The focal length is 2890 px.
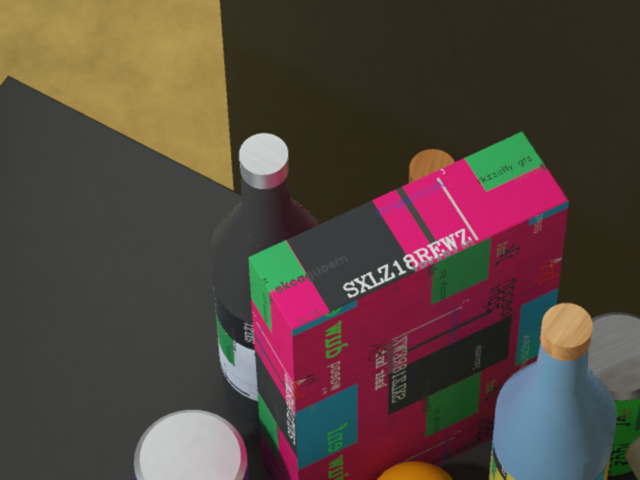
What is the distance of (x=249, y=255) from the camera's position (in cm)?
184.2

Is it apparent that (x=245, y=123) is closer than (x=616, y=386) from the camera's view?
No

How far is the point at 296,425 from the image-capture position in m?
1.840

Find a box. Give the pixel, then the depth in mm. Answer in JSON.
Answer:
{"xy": [405, 317], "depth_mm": 1793}

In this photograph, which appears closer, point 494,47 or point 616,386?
point 616,386

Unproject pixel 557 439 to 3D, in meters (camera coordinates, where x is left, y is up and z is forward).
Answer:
(-0.146, -0.123, 1.782)

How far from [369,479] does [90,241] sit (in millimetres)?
290

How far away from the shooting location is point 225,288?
1.873m

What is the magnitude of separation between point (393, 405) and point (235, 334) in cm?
11.7

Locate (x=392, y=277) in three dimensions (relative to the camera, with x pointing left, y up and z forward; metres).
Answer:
(-0.044, -0.023, 1.747)

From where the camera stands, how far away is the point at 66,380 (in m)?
2.041

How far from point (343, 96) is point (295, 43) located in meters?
0.067

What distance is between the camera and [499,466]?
1.843 m

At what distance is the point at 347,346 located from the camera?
178.5cm

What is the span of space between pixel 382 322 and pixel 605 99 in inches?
23.48

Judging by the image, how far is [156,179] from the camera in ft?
6.970

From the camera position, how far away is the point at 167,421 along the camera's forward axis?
1.901 metres

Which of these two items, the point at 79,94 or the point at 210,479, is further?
the point at 79,94
